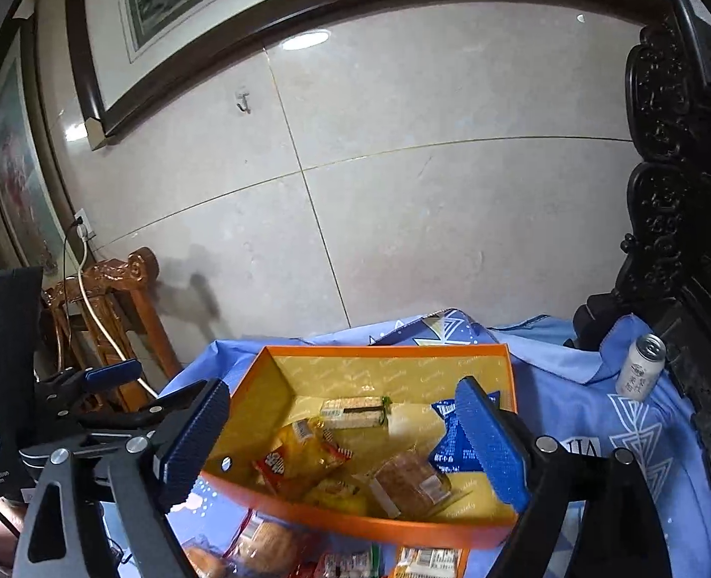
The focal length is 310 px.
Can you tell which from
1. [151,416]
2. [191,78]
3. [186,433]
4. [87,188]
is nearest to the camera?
[186,433]

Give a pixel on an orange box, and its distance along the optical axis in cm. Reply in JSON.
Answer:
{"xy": [391, 527], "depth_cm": 19.8}

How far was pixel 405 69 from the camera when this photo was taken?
1.033 ft

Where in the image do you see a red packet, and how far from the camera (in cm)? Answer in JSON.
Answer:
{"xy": [275, 466], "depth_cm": 35.2}

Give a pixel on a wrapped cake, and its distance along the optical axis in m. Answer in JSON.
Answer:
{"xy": [409, 482], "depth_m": 0.298}

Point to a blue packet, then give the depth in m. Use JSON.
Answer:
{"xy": [453, 450], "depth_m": 0.321}

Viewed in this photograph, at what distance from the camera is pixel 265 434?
0.41 m

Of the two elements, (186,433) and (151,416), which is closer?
(186,433)

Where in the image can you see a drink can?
(641, 366)

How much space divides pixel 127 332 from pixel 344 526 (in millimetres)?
922

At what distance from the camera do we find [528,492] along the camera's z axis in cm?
5.7

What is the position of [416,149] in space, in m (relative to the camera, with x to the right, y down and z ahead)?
(0.080, -0.182, 0.371)

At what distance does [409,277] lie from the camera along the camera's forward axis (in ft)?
1.57

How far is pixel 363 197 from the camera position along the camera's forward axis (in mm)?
425

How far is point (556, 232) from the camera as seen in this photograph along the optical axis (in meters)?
0.38

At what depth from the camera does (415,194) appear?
0.41 meters

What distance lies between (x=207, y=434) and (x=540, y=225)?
452mm

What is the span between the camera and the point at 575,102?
0.27 metres

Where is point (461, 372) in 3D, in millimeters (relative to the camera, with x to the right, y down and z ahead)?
(136, 106, 371)

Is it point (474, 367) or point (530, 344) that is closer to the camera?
point (474, 367)

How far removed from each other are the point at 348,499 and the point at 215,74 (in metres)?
0.60

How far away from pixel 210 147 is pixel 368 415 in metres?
0.47
